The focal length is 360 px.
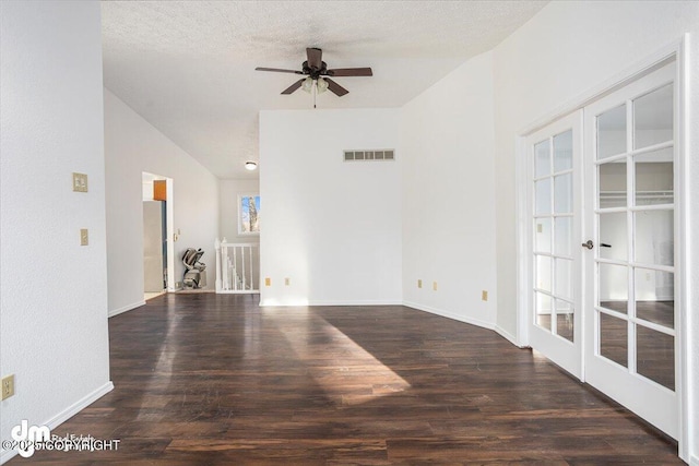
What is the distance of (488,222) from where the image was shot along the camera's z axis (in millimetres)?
4047

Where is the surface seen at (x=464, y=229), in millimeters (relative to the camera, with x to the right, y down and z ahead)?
(1373, -39, 4348)

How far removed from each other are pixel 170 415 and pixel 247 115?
454cm

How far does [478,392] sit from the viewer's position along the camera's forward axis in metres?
2.52

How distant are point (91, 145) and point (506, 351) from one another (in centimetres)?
370

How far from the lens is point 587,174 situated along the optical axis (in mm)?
2602

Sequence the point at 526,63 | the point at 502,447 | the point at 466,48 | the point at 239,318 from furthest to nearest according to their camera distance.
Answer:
the point at 239,318 → the point at 466,48 → the point at 526,63 → the point at 502,447

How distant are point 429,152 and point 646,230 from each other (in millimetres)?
3017

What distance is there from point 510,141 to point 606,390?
2.28 metres

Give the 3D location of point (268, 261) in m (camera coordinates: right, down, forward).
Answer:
(-1.23, 0.43, 5.52)

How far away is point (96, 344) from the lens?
2.50 m

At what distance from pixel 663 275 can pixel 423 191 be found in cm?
318

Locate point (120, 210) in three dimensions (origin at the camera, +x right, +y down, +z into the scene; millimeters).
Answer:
(-3248, -326, 5180)

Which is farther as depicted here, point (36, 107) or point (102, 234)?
point (102, 234)

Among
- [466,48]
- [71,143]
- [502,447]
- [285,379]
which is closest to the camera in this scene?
[502,447]

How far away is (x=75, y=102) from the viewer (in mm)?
2361

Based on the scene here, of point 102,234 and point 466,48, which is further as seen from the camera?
point 466,48

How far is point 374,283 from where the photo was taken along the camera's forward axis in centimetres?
550

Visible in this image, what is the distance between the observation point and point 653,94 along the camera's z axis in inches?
81.5

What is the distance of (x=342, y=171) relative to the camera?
552cm

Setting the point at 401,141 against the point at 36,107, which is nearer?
the point at 36,107

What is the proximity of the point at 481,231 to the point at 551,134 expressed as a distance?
139cm

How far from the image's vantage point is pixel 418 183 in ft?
16.7
